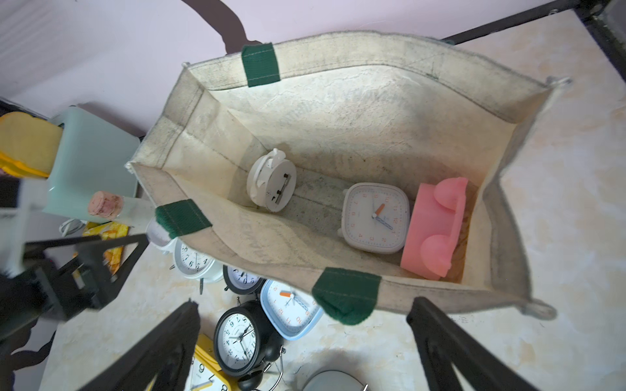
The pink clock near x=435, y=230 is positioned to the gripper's right.
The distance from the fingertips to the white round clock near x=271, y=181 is 11 inches.
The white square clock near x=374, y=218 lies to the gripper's right.
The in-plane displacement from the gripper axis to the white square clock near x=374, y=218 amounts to 4 inches to the right and 4 inches down.
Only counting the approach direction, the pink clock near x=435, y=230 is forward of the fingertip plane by 5 inches.
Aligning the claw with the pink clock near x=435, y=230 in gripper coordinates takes 5 inches to the right and 2 inches down.
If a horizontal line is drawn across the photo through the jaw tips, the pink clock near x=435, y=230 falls above it.
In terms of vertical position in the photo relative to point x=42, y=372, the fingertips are further up.
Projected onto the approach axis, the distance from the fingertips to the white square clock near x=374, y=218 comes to 8 inches.
